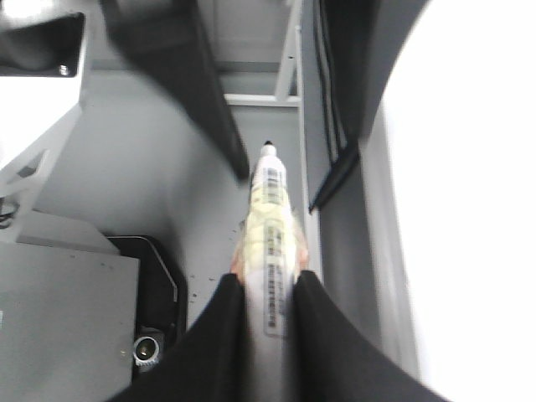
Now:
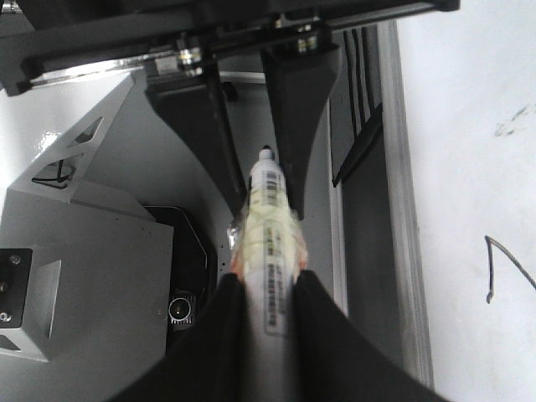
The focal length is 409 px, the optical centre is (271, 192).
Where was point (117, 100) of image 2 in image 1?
[65, 129]
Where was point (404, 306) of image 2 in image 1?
hidden
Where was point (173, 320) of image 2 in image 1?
[139, 362]
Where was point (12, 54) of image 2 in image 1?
out of view
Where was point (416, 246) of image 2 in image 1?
[406, 298]
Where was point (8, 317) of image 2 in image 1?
out of view
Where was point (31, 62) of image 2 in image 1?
moved
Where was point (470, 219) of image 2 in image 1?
[467, 268]
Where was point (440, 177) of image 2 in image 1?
[430, 219]
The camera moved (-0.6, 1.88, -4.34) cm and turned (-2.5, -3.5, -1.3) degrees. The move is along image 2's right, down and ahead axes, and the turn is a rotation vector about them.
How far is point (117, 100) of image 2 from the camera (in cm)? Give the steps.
In image 1: (65, 129)
Lens distortion: small
Corrected for the turn = (65, 129) rotated by (2.5, 3.5, 1.3) degrees = (96, 108)
Disparity in x = 96 - 117 = -21 px
Pixels from centre = 96 - 271 = -175 px
Depth = (focal length * move right - pixels from centre * move ahead) / disparity = (409 * (-0.6) - (-175) * (-4.34)) / (-21) = (-245.4 - 759.5) / (-21) = -1004.9 / (-21) = 47.9 cm
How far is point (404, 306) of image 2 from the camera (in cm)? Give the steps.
In image 1: hidden, so can't triangulate
Depth by eye ≈ 30.0 cm
